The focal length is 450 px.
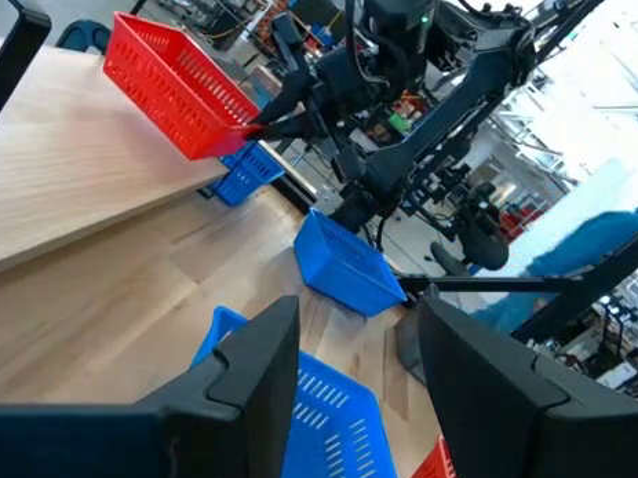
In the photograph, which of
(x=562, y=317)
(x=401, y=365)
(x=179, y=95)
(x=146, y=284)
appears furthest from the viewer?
(x=562, y=317)

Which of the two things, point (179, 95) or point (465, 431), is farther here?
point (179, 95)

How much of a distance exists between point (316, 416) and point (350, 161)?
277 millimetres

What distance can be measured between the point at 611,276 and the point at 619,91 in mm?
3631

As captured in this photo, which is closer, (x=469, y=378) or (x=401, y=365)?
(x=469, y=378)

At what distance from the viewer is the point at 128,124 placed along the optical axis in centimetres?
43.9

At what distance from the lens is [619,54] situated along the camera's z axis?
135.85 inches

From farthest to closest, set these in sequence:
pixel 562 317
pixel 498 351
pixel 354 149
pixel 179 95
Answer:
pixel 562 317 → pixel 354 149 → pixel 179 95 → pixel 498 351

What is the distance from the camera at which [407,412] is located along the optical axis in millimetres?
500

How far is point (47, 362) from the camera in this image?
252 millimetres

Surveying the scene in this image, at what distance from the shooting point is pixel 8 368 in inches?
9.26

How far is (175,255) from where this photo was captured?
0.415 m

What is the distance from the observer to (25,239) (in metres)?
0.244

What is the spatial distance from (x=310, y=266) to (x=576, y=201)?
3.598 m

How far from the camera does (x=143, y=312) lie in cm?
33.3

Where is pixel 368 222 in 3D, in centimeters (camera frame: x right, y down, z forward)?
(8.7, -2.9, 77.8)

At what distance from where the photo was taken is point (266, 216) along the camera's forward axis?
0.644m

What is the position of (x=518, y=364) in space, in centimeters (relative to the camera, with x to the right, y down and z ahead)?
(3.2, 2.0, 6.9)

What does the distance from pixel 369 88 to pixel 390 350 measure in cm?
33.4

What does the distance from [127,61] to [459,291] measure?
1.996 ft

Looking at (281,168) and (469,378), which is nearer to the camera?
(469,378)

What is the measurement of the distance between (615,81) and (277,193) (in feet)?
12.664

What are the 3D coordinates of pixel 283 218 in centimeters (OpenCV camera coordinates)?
(-5.5, -3.2, 68.6)
